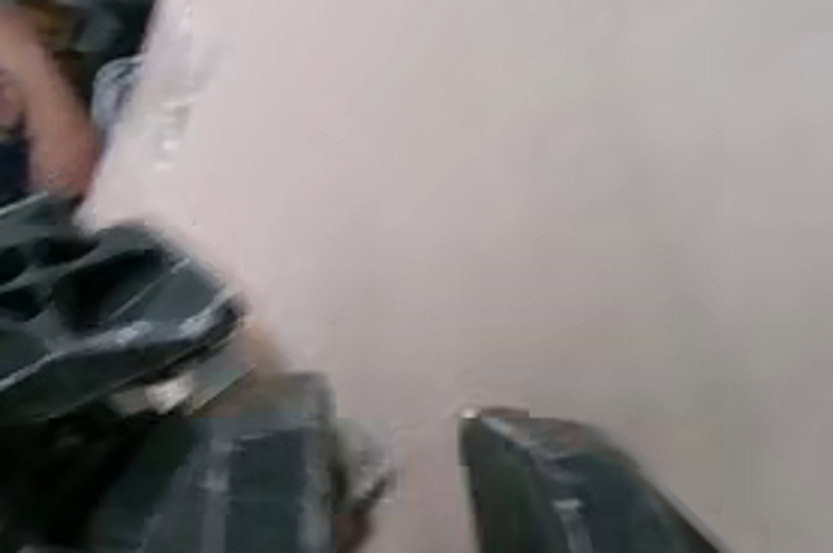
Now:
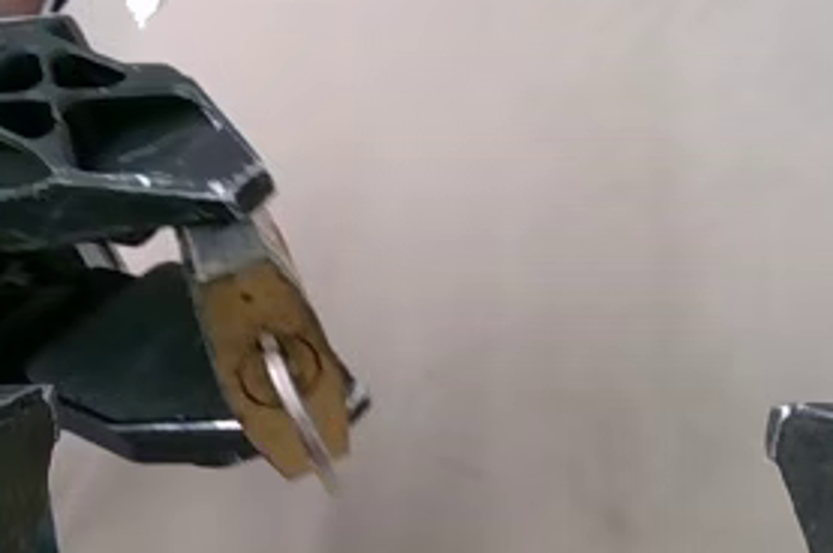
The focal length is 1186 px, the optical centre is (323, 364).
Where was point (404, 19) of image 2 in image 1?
[388, 93]
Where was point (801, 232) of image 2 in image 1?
[781, 197]
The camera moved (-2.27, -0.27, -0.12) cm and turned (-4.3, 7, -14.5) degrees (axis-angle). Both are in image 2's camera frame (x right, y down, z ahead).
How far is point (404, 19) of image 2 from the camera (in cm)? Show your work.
Match in image 1: (388, 93)
Lens distortion: small
With the camera's turn undone = (388, 93) rotated by (4.3, -7, 14.5) degrees = (323, 6)
Disparity in x = 323 − 404 = -81 px
Pixels from centre = 323 − 323 = 0 px
Depth = (focal length × move right − pixels from centre × move ahead) ÷ disparity = (1186 × (-2.27) − 0 × (-0.12)) ÷ (-81) = (-2692.22 − 0) ÷ (-81) = -2692.22 ÷ (-81) = 33.2 cm
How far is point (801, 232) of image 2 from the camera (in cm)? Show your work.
Match in image 1: (781, 197)
Lens distortion: small
With the camera's turn undone = (781, 197) rotated by (4.3, -7, 14.5) degrees = (663, 214)
Disparity in x = 663 − 801 = -138 px
Pixels from centre = 663 − 323 = 340 px
Depth = (focal length × move right − pixels from centre × move ahead) ÷ disparity = (1186 × (-2.27) − 340 × (-0.12)) ÷ (-138) = (-2692.22 − (-40.8)) ÷ (-138) = -2651.42 ÷ (-138) = 19.2 cm
